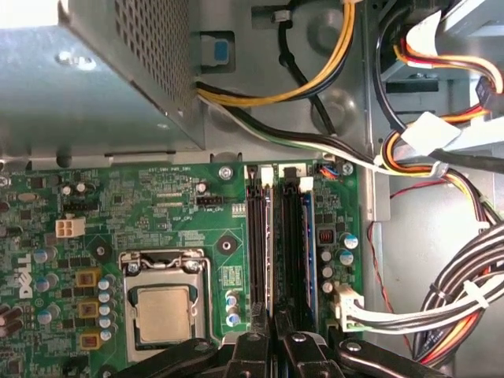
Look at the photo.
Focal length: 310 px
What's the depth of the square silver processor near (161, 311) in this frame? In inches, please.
That's 7.2 in.
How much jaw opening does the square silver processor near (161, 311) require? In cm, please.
Somewhere near 3.2 cm.
